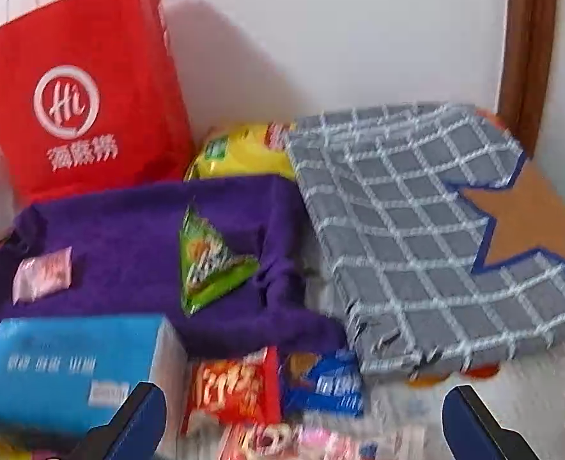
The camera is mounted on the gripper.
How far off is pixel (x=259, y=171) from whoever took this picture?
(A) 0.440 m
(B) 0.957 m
(A)
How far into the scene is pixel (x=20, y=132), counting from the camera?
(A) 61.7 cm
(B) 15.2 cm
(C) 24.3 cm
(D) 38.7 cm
(D)
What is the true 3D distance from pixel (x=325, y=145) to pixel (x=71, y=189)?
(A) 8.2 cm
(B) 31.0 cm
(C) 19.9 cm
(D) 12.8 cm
(B)
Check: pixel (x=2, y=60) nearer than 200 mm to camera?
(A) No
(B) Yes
(A)
